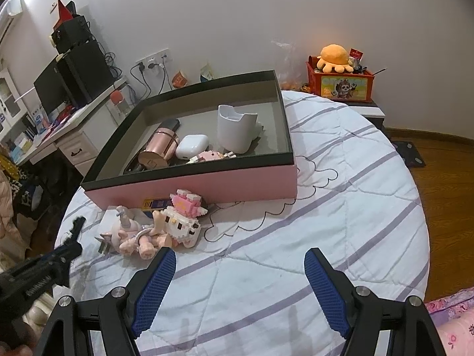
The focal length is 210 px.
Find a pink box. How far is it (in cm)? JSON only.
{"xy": [192, 186], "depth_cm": 20.7}
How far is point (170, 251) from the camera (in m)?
0.11
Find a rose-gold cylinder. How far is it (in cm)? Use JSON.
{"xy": [159, 146], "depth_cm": 25.2}
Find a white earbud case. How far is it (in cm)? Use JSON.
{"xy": [191, 146], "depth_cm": 26.6}
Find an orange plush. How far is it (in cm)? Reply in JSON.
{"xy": [334, 56], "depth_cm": 72.2}
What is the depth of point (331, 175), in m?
0.21
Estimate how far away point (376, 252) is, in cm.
14.9
